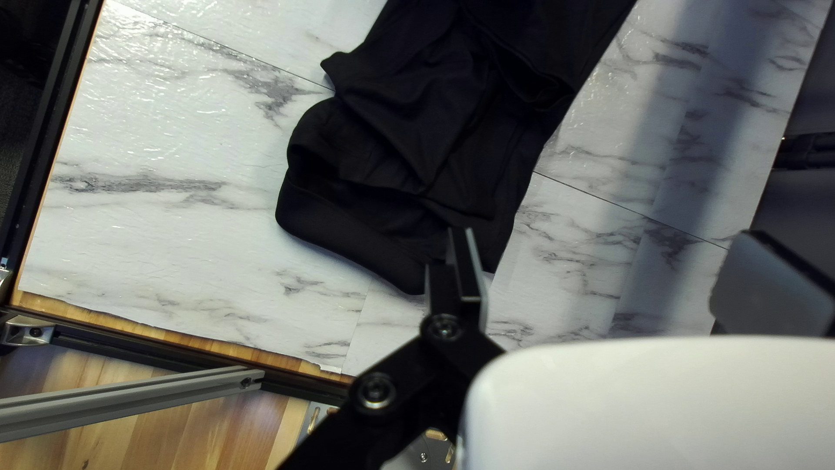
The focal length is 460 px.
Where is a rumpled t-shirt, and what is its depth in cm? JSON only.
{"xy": [417, 139], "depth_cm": 44.8}
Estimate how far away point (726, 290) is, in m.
0.144
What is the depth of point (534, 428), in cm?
6.5
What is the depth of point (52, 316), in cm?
41.5
